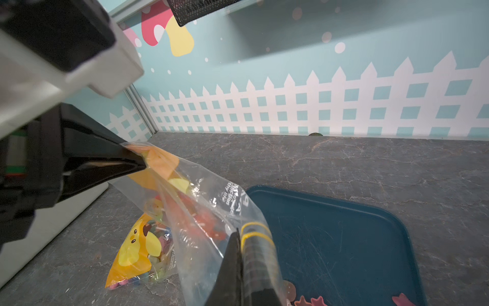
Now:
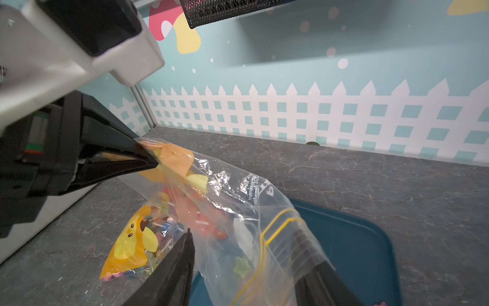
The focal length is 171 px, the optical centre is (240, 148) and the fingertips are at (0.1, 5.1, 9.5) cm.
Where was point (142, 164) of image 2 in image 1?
[131, 167]
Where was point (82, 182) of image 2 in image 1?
[70, 191]
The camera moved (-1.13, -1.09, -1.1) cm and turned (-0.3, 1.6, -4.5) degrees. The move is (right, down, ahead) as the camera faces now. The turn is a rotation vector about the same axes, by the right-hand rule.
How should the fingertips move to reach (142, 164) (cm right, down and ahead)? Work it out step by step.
Same point in image 1: (131, 167)
Lens distortion: small
Corrected for the turn = (131, 167) rotated by (0.3, -1.6, 4.5) degrees = (123, 157)
Shift in x = 123 − 142 = -19 px
Pixels from centre = 123 − 240 = -117 px
Depth = (focal length × move right − pixels from centre × move ahead) / shift = (171 × (-1.13) − (-117) × (-1.1)) / (-19) = (-193.23 − 128.7) / (-19) = -321.93 / (-19) = 16.9 cm
Right of the camera = (x − centre x) × depth / focal length = (142 − 240) × 16.9 / 171 = -9.7 cm
Down from the camera = (y − centre y) × depth / focal length = (164 − 148) × 16.9 / 171 = 1.6 cm
From the fingertips = (right, down, depth) − fingertips = (-9.7, 1.6, 16.9) − (0.1, 5.1, 9.5) = (-9.8, -3.5, 7.4) cm
Between the fingers? no
